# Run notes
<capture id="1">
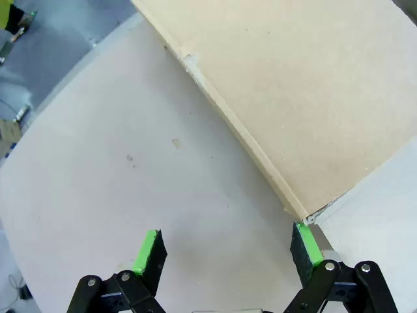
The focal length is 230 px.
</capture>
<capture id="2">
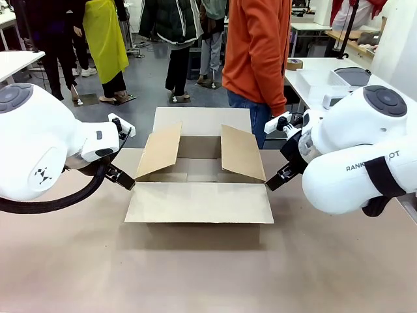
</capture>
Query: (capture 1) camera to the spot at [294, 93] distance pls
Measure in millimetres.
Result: Approximately 136 millimetres.
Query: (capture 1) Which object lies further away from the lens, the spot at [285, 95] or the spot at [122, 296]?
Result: The spot at [285, 95].
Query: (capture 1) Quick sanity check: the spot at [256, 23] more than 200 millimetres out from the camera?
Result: No.
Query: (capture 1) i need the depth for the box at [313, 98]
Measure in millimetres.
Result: Approximately 134 millimetres.
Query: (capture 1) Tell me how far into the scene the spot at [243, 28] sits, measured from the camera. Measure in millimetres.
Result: Approximately 146 millimetres.
